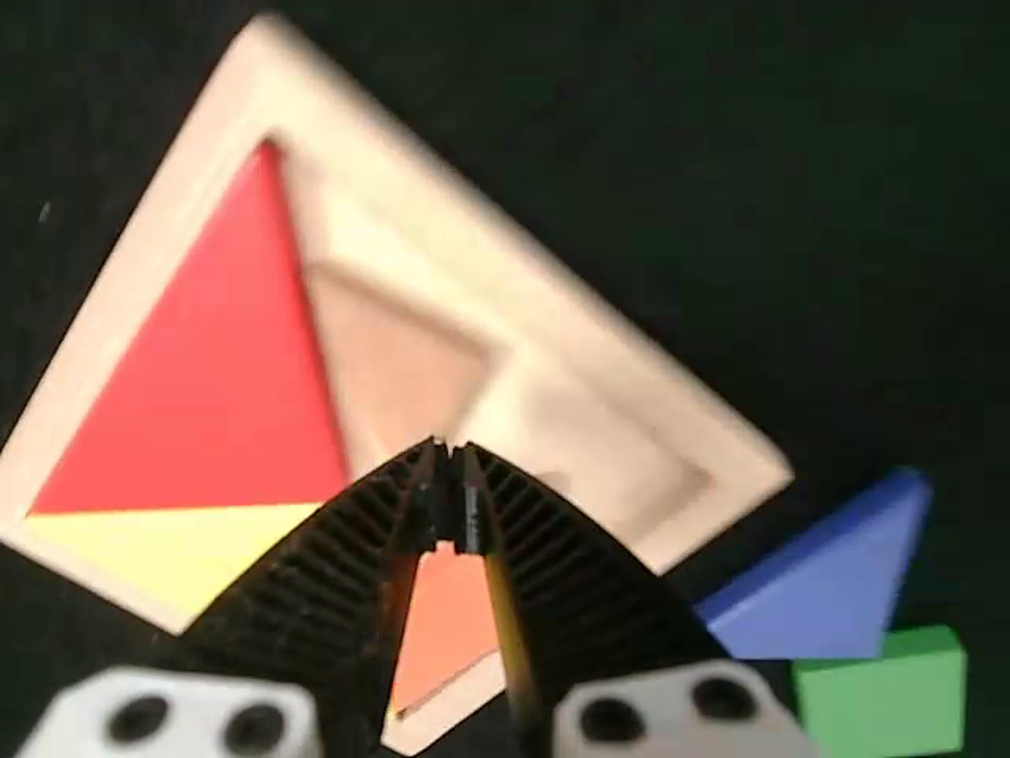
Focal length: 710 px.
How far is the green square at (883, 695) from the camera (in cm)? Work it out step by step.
True span ≈ 3.8 cm
Edges: (799, 705), (966, 686)
Apparent span = √((966 − 799)² + (705 − 686)²) = 168 px
Depth = focal length × true span ÷ apparent span = 710 × 3.8 ÷ 168 = 16.1 cm
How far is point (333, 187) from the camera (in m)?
0.12
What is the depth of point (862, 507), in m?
0.14
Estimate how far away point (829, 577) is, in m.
0.14
